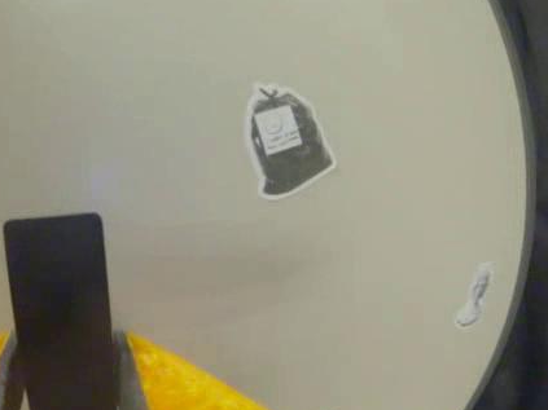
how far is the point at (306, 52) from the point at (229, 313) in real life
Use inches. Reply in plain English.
As the crow flies, the point at (229, 313) to the point at (306, 52) is 4.8 inches.
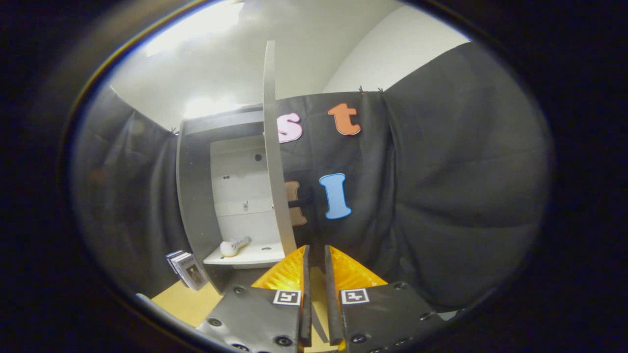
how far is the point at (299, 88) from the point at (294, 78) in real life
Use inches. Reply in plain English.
As the crow flies, the point at (294, 78) to the point at (299, 88) is 13.8 inches.
